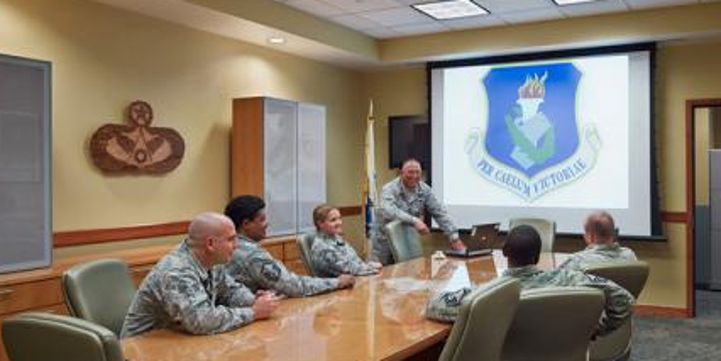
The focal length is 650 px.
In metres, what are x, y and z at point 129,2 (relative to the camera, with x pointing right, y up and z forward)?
(-1.67, 1.29, 4.81)

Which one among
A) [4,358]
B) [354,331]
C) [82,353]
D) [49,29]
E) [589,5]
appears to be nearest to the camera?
[82,353]

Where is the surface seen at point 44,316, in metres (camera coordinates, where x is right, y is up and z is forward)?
(-0.87, -0.37, 1.85)

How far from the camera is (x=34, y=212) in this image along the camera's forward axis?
396 cm

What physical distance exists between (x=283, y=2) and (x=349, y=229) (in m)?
3.01

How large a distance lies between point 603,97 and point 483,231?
7.94ft

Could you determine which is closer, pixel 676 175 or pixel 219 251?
pixel 219 251

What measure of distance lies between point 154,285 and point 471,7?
4.16 m

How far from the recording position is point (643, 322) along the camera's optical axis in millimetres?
5959

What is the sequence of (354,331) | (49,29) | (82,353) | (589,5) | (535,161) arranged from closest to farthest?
1. (82,353)
2. (354,331)
3. (49,29)
4. (589,5)
5. (535,161)

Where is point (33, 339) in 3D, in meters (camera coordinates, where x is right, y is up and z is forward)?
(-0.90, -0.44, 1.85)

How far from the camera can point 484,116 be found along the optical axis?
7.04 metres

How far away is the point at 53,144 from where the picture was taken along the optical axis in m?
4.57

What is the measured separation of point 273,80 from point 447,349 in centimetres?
487

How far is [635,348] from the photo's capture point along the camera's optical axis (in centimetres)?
509

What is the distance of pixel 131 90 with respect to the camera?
511 cm

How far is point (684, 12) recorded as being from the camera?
18.7ft

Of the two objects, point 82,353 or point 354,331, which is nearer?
point 82,353

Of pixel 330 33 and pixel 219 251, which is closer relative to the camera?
pixel 219 251

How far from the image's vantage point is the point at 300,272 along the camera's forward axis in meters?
5.65

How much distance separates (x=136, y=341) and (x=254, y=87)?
405 centimetres

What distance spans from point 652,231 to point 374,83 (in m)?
3.60

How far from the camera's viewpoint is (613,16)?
5990 millimetres
